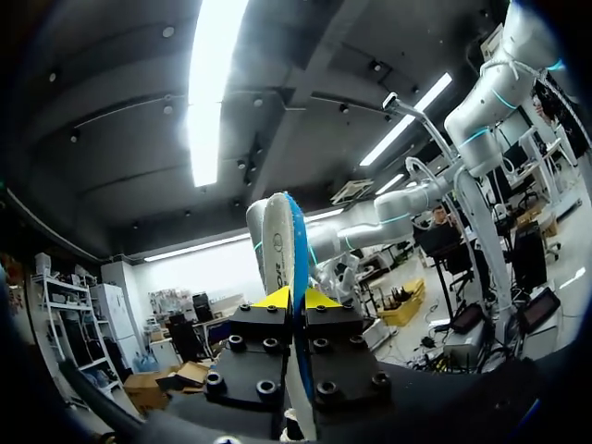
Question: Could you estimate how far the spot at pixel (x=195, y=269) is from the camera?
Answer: The spot at pixel (x=195, y=269) sits 4.282 m from the camera.

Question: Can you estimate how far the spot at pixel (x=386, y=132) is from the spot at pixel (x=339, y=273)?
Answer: The spot at pixel (x=386, y=132) lies at a distance from the spot at pixel (x=339, y=273) of about 3.753 m.

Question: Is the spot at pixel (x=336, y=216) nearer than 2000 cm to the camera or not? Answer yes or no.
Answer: Yes.

